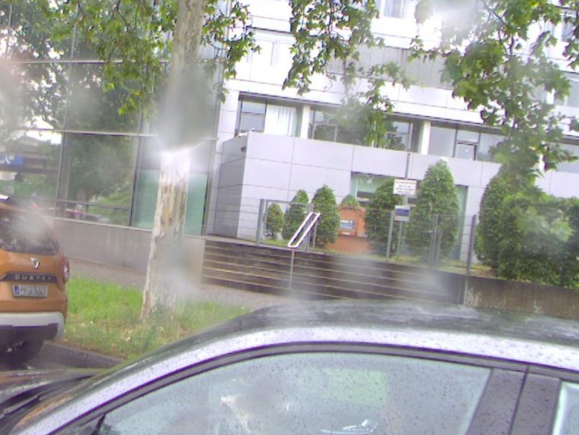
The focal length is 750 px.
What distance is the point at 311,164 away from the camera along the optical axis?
3905cm

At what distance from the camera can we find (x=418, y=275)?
61.7ft

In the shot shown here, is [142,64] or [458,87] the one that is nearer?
[458,87]

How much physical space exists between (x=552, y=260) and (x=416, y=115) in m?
31.0

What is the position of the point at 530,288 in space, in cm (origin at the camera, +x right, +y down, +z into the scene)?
(483, 141, 1702)

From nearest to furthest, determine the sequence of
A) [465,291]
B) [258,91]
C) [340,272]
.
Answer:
[465,291]
[340,272]
[258,91]

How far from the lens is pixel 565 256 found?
55.8 ft

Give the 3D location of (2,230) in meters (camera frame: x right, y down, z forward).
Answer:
(-2.51, 0.11, 6.26)

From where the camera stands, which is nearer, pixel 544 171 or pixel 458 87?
pixel 458 87

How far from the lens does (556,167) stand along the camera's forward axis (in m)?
9.80

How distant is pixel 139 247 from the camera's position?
65.7ft

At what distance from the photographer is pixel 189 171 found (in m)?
9.95

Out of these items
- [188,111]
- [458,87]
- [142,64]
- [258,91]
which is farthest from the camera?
[258,91]

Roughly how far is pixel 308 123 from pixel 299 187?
8.05 meters

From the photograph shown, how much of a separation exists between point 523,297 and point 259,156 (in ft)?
74.1

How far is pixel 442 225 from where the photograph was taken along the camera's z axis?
21246mm

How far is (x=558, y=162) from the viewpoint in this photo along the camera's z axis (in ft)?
32.4

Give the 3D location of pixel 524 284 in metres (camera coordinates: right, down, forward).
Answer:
(4.73, 1.34, 17.06)

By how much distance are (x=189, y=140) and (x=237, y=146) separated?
101ft

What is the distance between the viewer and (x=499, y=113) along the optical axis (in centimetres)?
1031

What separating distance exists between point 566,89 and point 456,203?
12.0 m

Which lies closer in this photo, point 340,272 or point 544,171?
point 544,171

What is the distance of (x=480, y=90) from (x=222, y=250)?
39.6ft
